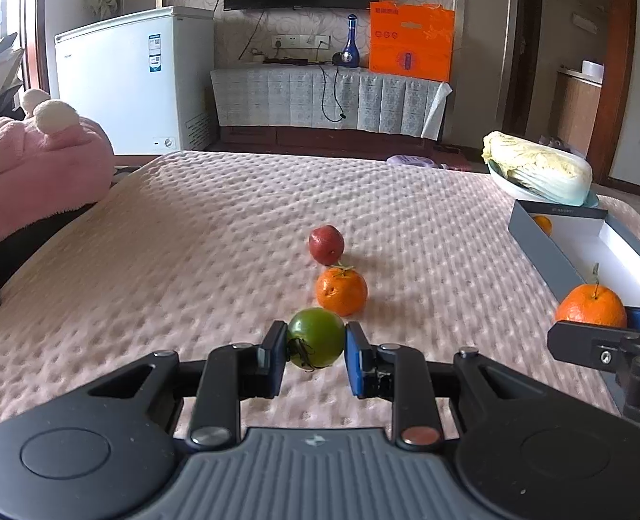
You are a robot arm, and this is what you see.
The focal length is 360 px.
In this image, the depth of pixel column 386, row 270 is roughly 1.1 feet.
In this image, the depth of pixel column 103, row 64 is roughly 4.6 feet.
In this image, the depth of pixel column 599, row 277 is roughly 1.0 feet.
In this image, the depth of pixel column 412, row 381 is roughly 0.3 feet.
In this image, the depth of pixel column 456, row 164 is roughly 6.0 feet.
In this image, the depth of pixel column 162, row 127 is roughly 5.3 feet.
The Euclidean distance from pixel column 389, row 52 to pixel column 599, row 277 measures 5.2 feet.
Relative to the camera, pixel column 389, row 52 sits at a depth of 4.9 feet.
